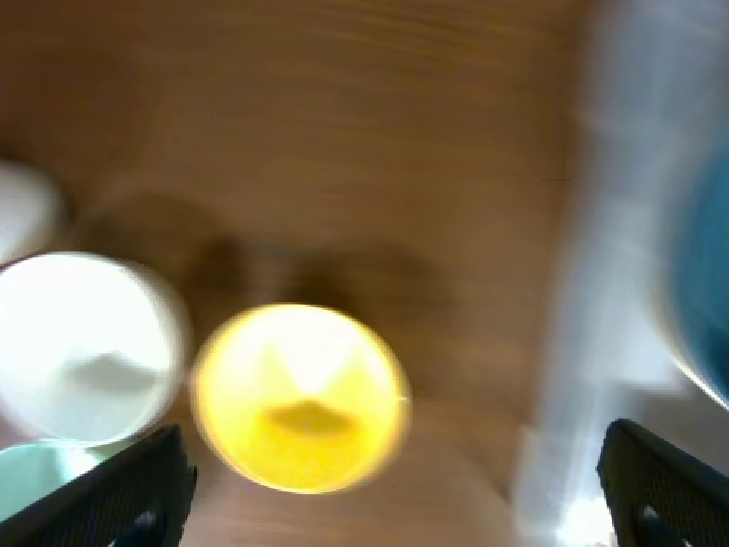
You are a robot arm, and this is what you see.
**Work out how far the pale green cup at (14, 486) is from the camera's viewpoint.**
357 millimetres

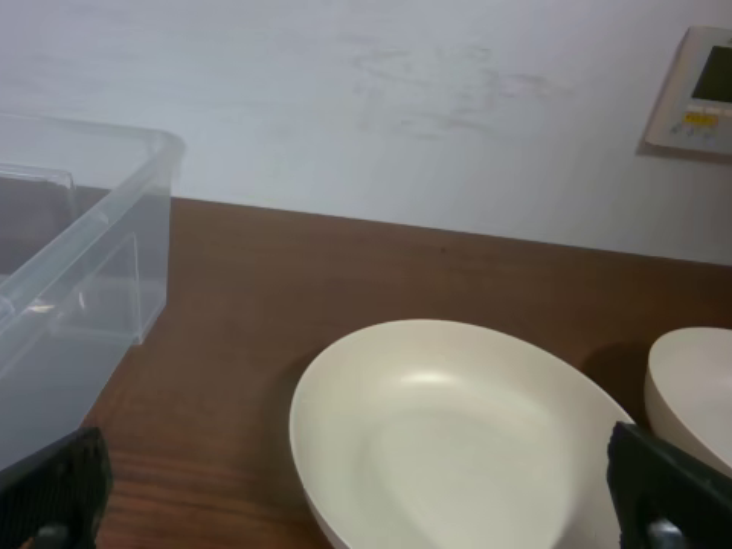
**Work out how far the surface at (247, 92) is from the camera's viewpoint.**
547 millimetres

